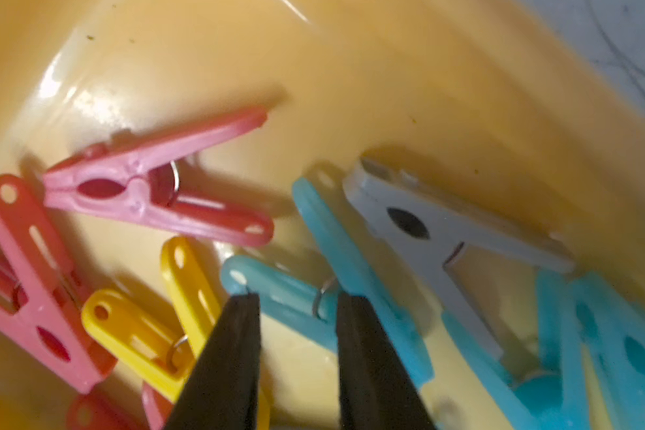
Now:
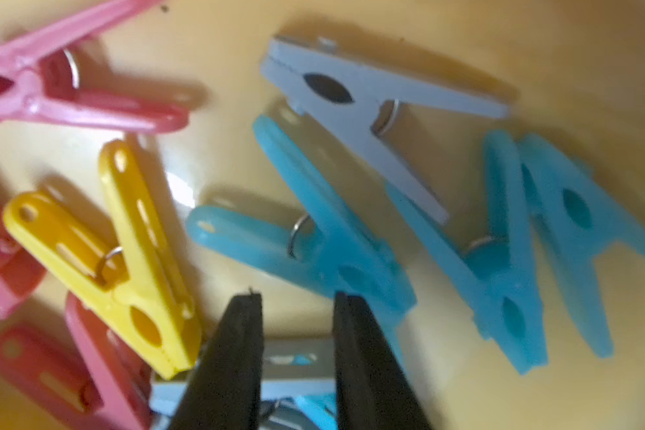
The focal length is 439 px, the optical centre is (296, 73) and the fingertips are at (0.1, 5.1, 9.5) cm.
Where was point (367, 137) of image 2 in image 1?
[437, 271]
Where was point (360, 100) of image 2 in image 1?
[435, 237]
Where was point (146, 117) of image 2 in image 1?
[236, 229]
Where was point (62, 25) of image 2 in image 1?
[174, 144]
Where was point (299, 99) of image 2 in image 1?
[378, 227]
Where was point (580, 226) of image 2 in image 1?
[639, 372]
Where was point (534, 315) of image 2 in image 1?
out of view
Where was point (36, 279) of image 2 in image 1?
[114, 362]
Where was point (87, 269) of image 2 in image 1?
[157, 356]
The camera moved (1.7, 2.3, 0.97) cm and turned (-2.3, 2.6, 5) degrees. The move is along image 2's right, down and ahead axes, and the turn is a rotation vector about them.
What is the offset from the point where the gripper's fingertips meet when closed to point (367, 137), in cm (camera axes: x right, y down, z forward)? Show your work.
Same point in image 1: (437, 271)
Lens distortion: small, but non-square pixels can throw off triangulation
Depth by eye ≈ 9.6 cm
Right of the camera = (x − centre x) × depth ÷ focal length = (367 − 296) × 9.6 ÷ 439 = 1.6 cm
Down from the camera = (y − centre y) × depth ÷ focal length = (137 − 73) × 9.6 ÷ 439 = 1.4 cm
Offset = (right, down, depth) − fingertips = (1.6, 1.4, 9.6) − (0.1, 5.1, 9.5) = (1.5, -3.7, 0.1) cm
Would the fingertips close on that exact spot? no
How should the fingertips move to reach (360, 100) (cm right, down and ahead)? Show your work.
Same point in image 1: (435, 237)
Lens distortion: small, but non-square pixels can throw off triangulation
Depth by eye ≈ 9.5 cm
Right of the camera = (x − centre x) × depth ÷ focal length = (360 − 296) × 9.5 ÷ 439 = 1.4 cm
Down from the camera = (y − centre y) × depth ÷ focal length = (100 − 73) × 9.5 ÷ 439 = 0.6 cm
Offset = (right, down, depth) − fingertips = (1.4, 0.6, 9.5) − (0.1, 5.1, 9.5) = (1.3, -4.5, 0.0) cm
Would the fingertips close on that exact spot? no
